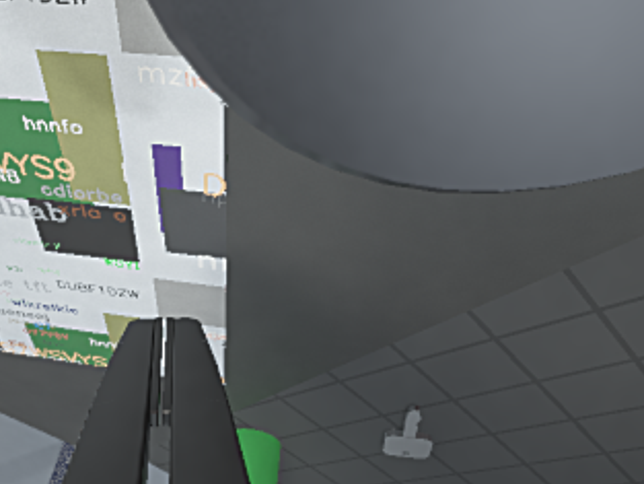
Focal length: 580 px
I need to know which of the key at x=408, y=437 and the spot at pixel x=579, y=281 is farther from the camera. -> the key at x=408, y=437
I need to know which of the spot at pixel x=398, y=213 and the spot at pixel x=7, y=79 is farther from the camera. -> the spot at pixel x=398, y=213
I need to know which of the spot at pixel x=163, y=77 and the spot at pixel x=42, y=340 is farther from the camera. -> the spot at pixel x=42, y=340
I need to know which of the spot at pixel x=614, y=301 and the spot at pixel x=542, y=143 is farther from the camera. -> the spot at pixel x=614, y=301
